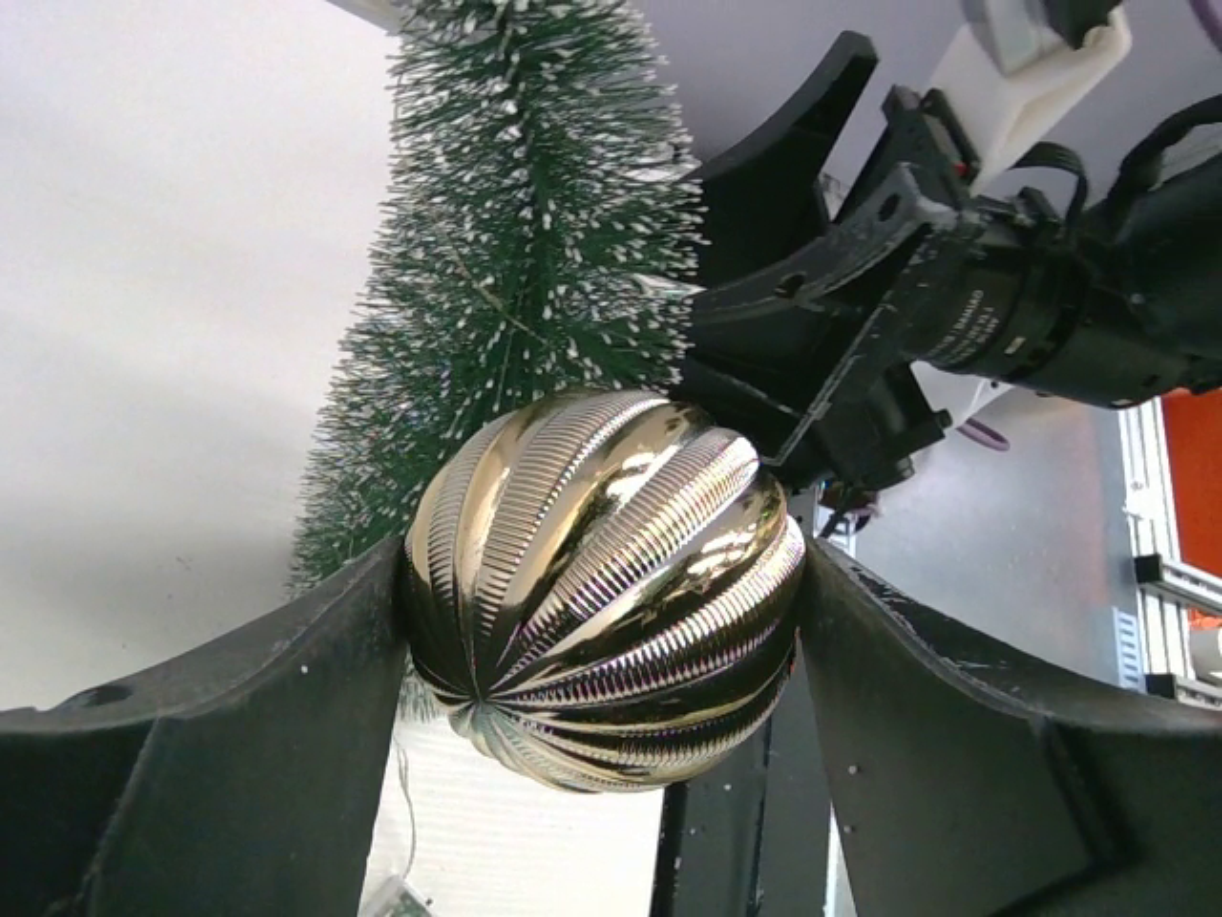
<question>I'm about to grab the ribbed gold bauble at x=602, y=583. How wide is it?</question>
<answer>About 6.9 cm</answer>
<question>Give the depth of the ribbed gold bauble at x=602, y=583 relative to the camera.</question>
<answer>About 11.6 cm</answer>
